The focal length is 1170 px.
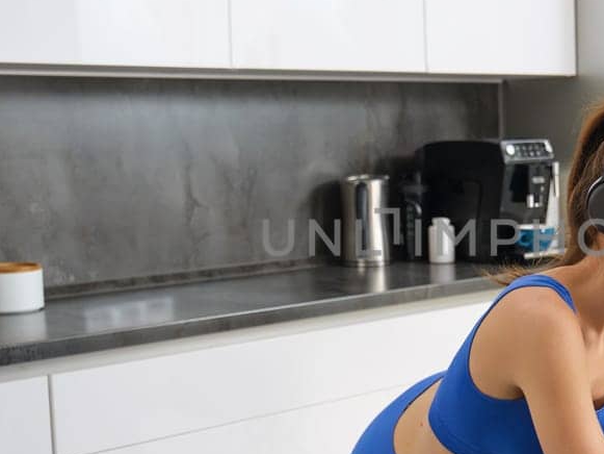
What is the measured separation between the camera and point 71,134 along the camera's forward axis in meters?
2.88

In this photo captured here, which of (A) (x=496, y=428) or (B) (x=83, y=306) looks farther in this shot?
(B) (x=83, y=306)

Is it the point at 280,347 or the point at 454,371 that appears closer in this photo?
the point at 454,371

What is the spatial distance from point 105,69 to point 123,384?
31.5 inches

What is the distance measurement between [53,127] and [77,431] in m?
0.87

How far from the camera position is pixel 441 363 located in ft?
9.12

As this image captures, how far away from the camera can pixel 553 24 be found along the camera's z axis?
10.8 feet

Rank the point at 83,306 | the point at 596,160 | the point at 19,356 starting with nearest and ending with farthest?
1. the point at 596,160
2. the point at 19,356
3. the point at 83,306

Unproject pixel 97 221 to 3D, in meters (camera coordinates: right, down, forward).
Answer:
(-0.48, -0.01, 2.93)

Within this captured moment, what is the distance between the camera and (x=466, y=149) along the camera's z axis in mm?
3143

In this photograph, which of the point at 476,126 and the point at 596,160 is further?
the point at 476,126

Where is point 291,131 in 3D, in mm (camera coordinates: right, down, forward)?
(-25, -257, 3212)

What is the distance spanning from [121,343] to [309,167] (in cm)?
107

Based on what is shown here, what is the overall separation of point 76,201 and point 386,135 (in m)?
0.94

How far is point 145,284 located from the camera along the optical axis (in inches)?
118

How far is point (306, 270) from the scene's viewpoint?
3.19 metres

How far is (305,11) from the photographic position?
2833mm

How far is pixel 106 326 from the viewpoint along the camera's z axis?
2.36 meters

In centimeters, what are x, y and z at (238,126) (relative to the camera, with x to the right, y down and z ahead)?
(-16, -26, 312)

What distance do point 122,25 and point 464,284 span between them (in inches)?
39.0

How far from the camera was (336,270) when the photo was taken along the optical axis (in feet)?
10.4

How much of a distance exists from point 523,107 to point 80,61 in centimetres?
150

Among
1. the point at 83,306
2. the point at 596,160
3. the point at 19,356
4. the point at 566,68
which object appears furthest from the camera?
the point at 566,68
